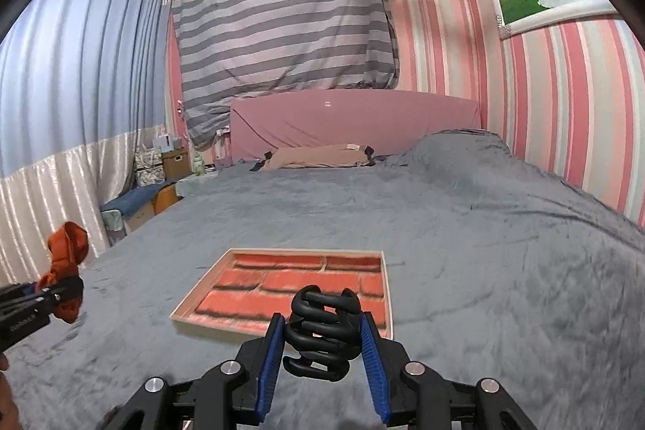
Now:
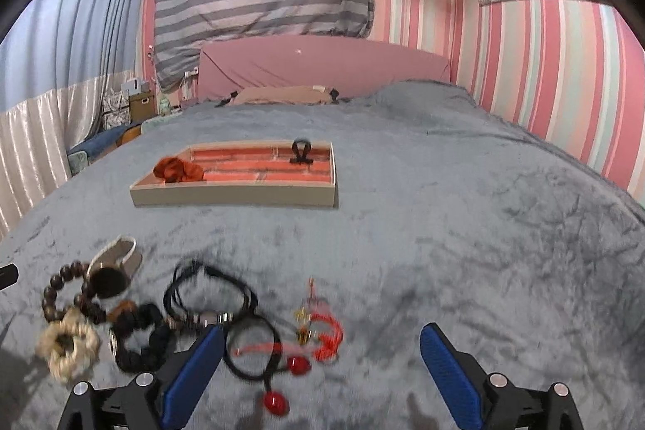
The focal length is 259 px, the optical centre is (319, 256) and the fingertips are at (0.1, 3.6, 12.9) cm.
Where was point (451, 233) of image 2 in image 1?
[502, 372]
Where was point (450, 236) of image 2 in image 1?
[501, 377]
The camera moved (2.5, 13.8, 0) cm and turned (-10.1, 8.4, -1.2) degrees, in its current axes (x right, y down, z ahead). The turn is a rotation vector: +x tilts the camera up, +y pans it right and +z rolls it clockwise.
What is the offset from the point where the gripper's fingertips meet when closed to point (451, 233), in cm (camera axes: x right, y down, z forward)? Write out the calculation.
In image 1: (502, 372)
Lens distortion: too large to triangulate
Depth: about 30.6 cm
Right of the camera: about 17.4 cm
Down from the camera: about -3.1 cm
From the fingertips = (right, down, depth) - fingertips = (17.4, -3.1, 30.6) - (0.1, 3.6, 12.9) = (17.3, -6.7, 17.7) cm
Would closing now pinch that exact spot? no
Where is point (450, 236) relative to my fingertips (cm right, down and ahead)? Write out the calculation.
In image 1: (501, 377)
Lens distortion: too large to triangulate
Depth: about 30.1 cm
Right of the camera: about 16.9 cm
Down from the camera: about -2.6 cm
From the fingertips = (right, down, depth) - fingertips = (16.9, -2.6, 30.1) - (0.1, 3.6, 12.9) = (16.8, -6.2, 17.2) cm
Would closing now pinch that exact spot? no
